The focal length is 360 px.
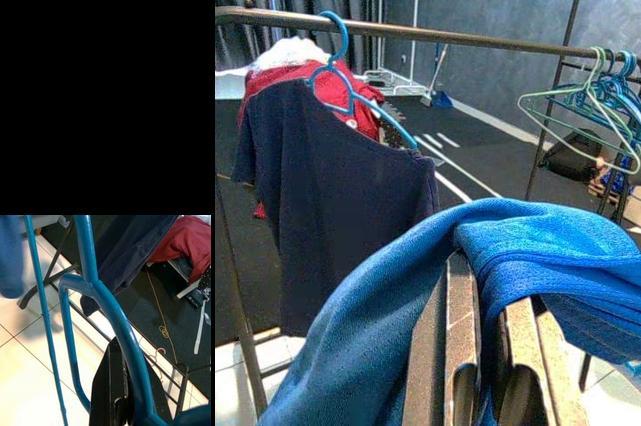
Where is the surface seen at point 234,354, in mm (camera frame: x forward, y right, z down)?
(1068, -548, 404)

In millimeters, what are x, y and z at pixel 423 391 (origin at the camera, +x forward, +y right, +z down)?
(61, -1, 30)

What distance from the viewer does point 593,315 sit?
9.1 cm

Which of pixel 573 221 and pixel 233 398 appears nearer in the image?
pixel 573 221

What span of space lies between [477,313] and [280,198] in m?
0.563

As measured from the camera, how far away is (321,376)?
0.342ft

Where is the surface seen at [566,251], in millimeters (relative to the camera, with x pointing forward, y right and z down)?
(85, 33, 9)

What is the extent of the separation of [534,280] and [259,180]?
0.577 m

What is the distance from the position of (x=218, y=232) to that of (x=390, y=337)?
515mm

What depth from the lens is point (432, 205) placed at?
523mm

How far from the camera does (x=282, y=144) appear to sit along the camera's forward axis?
529mm

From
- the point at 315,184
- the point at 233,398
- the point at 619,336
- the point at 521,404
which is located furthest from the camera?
the point at 233,398

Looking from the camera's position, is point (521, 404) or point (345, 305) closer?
point (521, 404)

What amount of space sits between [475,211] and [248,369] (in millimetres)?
754

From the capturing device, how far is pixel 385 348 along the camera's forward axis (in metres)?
0.097

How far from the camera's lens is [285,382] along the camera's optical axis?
0.134 meters

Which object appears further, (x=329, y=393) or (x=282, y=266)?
(x=282, y=266)

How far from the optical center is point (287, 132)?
521mm

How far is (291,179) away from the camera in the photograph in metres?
0.545

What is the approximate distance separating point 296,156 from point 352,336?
0.476 m

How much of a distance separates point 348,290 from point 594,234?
0.238 feet

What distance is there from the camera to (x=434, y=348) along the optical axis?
6.6cm

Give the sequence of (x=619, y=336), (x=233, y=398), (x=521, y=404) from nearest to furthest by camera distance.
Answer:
(x=521, y=404) → (x=619, y=336) → (x=233, y=398)
